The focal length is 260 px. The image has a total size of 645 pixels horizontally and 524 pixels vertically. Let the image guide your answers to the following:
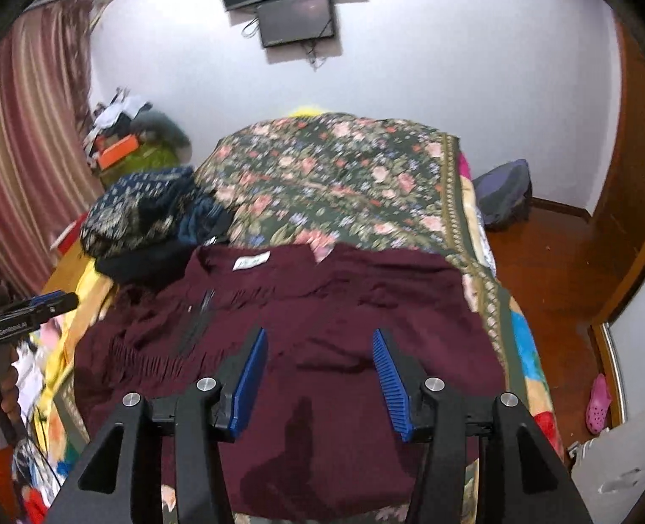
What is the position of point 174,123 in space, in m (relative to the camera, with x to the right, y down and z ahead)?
(-0.962, -0.924, 1.336)

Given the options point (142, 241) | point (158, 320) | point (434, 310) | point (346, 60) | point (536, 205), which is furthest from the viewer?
point (536, 205)

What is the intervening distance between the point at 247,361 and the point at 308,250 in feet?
0.827

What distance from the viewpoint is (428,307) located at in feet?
0.673

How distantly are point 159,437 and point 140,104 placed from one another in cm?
190.6

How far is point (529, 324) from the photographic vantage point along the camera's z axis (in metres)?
0.767

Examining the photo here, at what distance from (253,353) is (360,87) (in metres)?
1.473

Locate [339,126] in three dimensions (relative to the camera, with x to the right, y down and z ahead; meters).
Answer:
(0.048, -0.380, 0.661)

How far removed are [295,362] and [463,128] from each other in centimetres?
153.4

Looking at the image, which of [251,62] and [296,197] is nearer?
[296,197]

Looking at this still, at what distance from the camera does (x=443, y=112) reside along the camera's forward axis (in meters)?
1.156

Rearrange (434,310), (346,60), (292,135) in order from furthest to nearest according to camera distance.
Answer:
(346,60) > (292,135) > (434,310)

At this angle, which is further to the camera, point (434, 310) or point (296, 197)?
point (296, 197)

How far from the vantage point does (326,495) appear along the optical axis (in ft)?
0.373

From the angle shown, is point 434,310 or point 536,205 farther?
point 536,205

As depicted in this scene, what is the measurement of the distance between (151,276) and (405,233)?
42.4cm

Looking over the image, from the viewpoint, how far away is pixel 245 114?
4.491 feet

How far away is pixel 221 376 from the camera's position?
77 mm

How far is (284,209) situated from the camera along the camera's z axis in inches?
16.45

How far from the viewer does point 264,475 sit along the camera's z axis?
0.130 m

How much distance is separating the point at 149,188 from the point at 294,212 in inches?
10.71

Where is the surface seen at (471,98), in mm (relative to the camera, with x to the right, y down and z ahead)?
(812, -899, 1043)

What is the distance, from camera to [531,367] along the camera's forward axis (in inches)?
8.25
